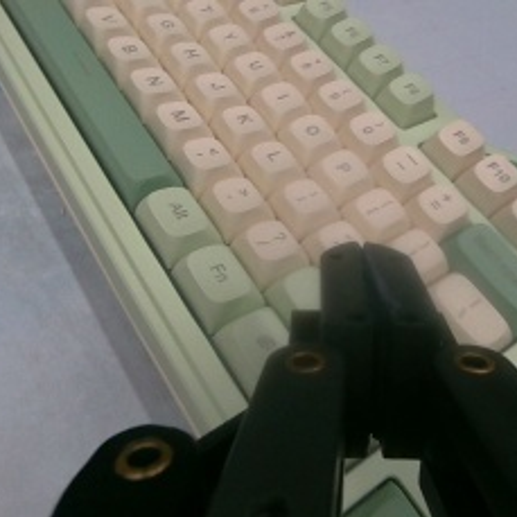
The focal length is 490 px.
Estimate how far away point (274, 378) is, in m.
0.067
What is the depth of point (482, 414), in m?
0.061
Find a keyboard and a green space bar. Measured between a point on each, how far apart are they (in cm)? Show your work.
Keyboard: pixel (247, 138), depth: about 16.2 cm
Green space bar: pixel (134, 163), depth: about 14.6 cm
Offset in the image plane: about 3.3 cm
Depth offset = 16.2 - 14.6 = 1.6 cm
Total distance = sqrt(offset in the image plane^2 + depth offset^2) = sqrt(3.3^2 + 1.6^2) = 3.7 cm
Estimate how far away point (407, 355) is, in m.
0.076
